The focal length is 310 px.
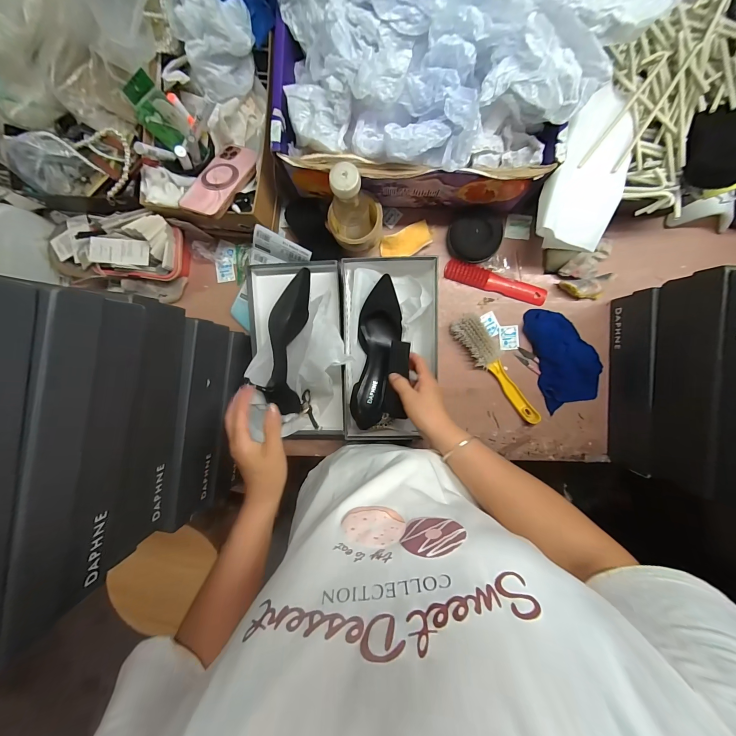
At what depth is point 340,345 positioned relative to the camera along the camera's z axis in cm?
47.4

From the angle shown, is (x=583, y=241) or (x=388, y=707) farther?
(x=583, y=241)

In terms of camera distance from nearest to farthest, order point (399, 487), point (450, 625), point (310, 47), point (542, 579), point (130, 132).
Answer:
1. point (450, 625)
2. point (542, 579)
3. point (399, 487)
4. point (310, 47)
5. point (130, 132)

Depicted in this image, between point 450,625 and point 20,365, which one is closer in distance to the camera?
point 450,625

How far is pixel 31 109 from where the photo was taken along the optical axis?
47.1cm

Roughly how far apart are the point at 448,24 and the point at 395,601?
608 millimetres

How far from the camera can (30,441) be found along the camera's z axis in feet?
0.753

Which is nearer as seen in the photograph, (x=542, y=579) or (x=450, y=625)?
(x=450, y=625)

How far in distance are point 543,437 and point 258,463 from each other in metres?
0.507

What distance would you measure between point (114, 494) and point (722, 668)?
1.590 ft

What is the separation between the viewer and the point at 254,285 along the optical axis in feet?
1.882

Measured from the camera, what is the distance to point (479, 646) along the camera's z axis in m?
0.180

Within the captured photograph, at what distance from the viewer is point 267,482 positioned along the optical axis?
1.259 ft

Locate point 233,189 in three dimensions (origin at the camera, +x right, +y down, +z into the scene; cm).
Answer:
(-20.4, -27.2, 47.1)

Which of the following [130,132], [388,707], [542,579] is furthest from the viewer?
[130,132]

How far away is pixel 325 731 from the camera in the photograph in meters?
0.162

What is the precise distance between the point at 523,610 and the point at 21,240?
851 mm

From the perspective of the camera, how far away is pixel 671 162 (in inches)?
17.60

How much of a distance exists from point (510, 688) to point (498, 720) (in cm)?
1.5

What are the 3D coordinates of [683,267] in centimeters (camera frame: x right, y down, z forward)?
(54.9, -17.6, 54.1)

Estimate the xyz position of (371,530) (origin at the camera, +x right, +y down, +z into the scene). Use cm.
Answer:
(0.3, 14.6, 27.9)

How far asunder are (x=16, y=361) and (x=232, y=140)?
47.5 centimetres

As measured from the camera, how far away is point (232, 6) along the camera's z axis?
16.90 inches
